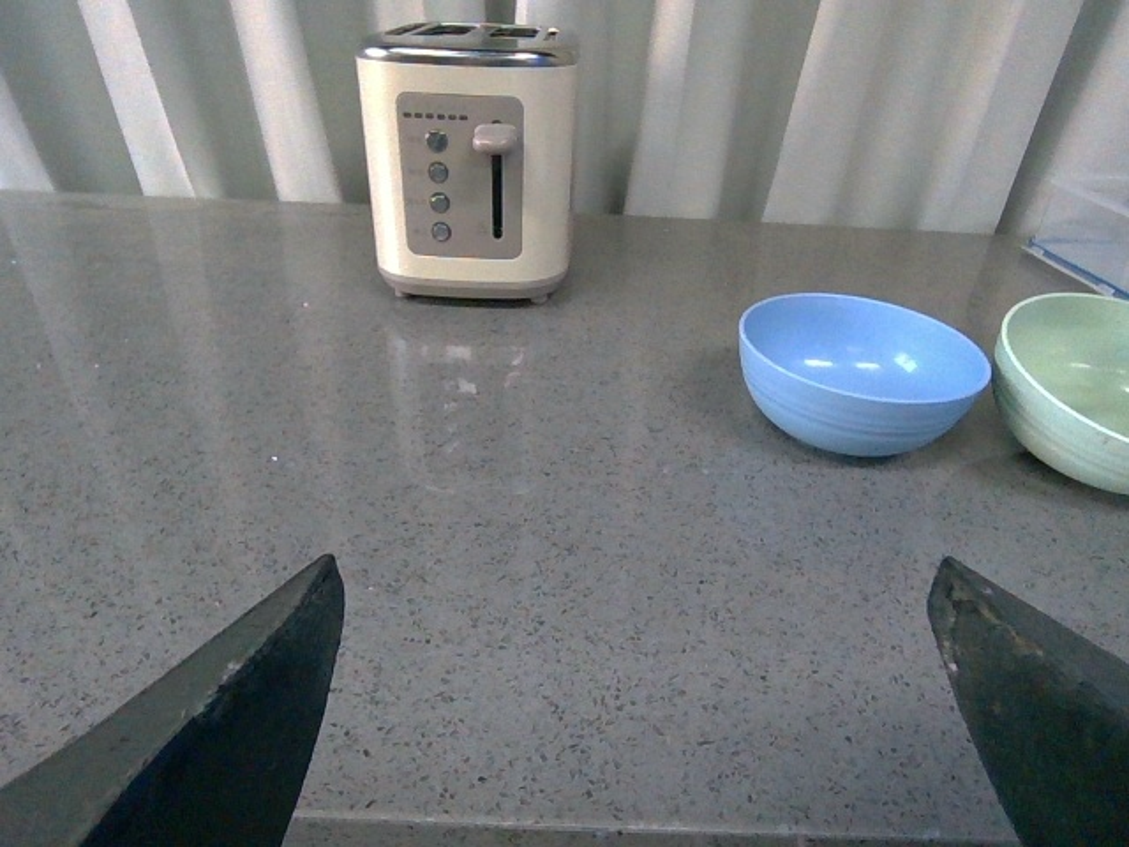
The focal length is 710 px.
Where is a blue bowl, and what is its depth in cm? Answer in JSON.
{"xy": [856, 374], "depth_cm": 44.2}
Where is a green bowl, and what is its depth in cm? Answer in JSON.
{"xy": [1080, 378], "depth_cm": 43.8}
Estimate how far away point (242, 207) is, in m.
0.77
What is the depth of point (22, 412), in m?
0.41
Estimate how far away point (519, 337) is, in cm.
50.9
